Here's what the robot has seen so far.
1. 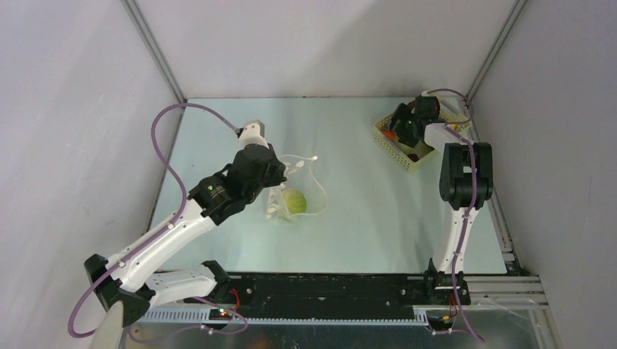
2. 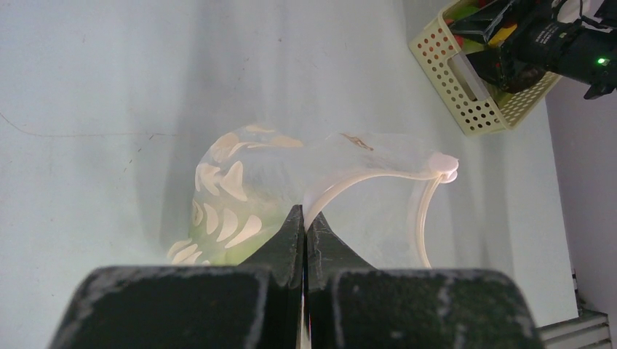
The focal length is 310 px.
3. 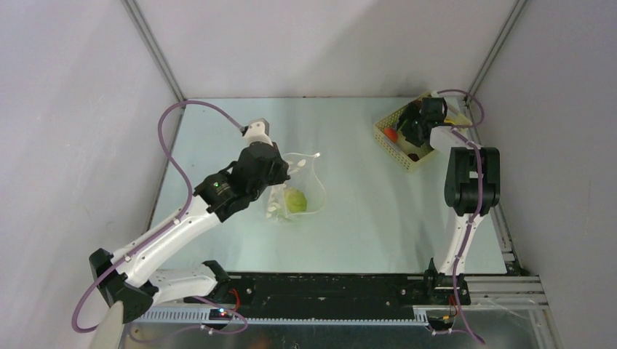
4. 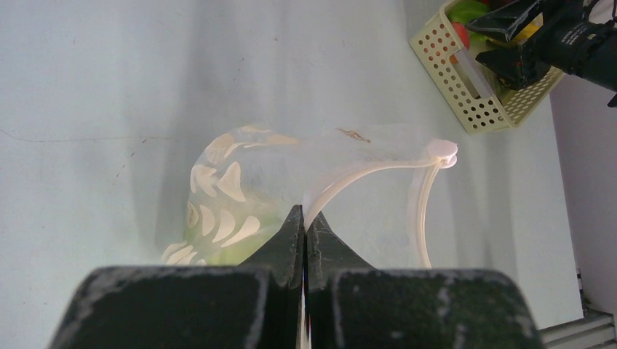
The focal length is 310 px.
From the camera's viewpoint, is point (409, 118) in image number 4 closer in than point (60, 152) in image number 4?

No

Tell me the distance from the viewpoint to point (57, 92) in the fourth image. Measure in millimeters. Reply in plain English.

Its depth is about 316 mm.

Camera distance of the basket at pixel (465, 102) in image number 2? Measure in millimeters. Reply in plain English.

Estimated at 499 mm.

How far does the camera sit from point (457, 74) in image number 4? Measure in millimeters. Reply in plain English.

It's 470 mm away.

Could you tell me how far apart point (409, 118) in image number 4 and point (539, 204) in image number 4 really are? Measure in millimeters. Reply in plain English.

320 mm or so.

